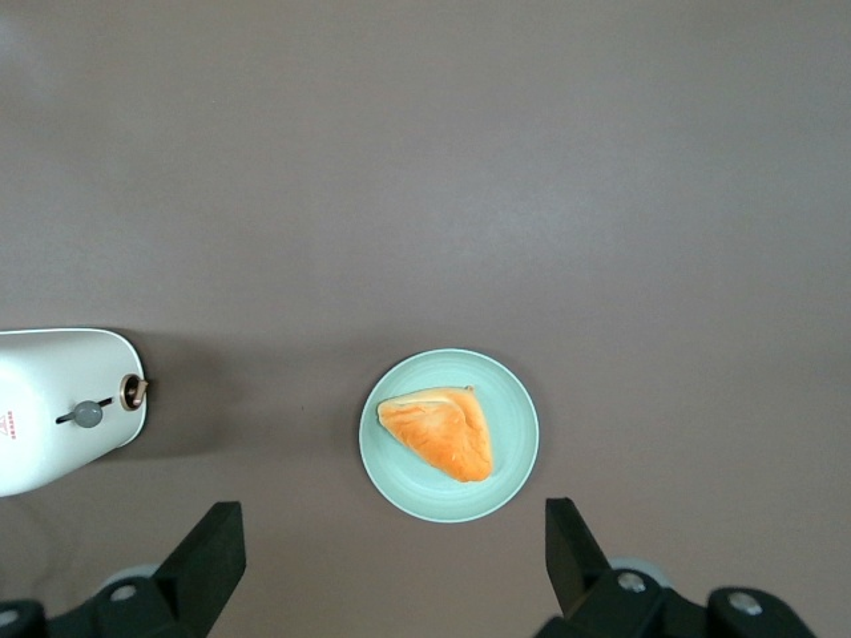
Should a rope on the toaster be pulled leftwards to centre it in the frame? Answer in JSON.
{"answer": "no"}
Seen from the camera, to align the gripper with the button at 91,416, should I move the gripper right or left? Answer in JSON.
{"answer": "left"}
